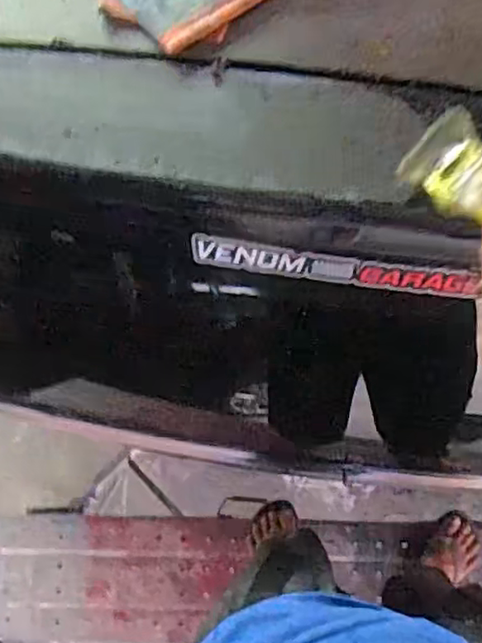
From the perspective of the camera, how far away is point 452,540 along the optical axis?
127.2cm

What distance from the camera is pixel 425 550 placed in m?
1.285

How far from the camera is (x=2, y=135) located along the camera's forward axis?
0.623 metres

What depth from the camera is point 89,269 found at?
142.0 centimetres

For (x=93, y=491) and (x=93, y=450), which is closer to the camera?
(x=93, y=491)

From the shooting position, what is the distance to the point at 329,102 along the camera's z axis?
0.597 metres

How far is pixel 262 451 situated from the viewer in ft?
5.120

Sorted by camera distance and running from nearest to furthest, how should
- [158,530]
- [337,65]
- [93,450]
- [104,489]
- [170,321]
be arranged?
[337,65] → [158,530] → [170,321] → [104,489] → [93,450]

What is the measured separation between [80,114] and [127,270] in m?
0.842

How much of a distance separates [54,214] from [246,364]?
0.536m

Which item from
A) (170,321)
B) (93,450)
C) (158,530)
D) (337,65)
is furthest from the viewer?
(93,450)

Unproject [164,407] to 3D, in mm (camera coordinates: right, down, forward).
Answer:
(-182, 205, 1559)

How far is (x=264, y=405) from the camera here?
1.553 m

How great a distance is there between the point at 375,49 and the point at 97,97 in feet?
0.833

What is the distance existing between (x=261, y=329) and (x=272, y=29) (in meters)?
0.957

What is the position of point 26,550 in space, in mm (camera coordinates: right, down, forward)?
(-437, 470, 1332)

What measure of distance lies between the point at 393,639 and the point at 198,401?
42.63 inches

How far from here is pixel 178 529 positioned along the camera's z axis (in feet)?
4.357

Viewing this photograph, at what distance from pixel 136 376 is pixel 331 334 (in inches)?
18.03

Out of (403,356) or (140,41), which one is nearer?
(140,41)

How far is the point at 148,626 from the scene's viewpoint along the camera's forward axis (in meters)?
1.309

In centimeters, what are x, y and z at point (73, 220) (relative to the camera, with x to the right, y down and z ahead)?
(-33.9, -20.4, 137.6)

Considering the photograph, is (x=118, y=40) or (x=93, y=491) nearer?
(x=118, y=40)
